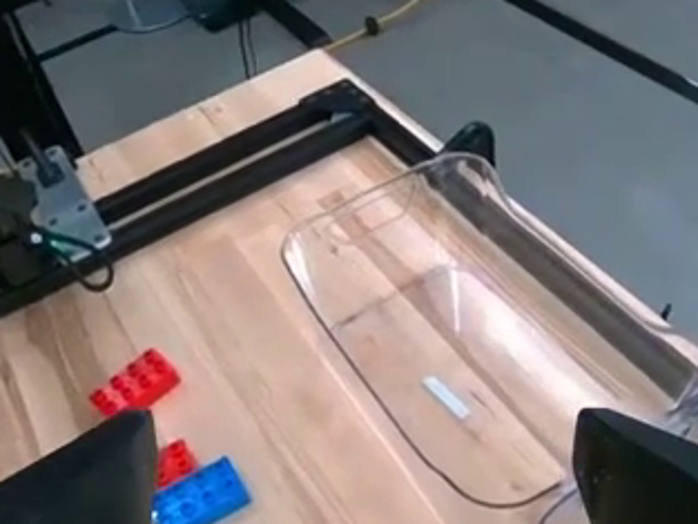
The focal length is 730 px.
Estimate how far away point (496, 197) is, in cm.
63.1
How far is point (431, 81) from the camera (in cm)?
232.3
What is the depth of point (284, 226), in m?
0.678
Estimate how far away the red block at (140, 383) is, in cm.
55.4
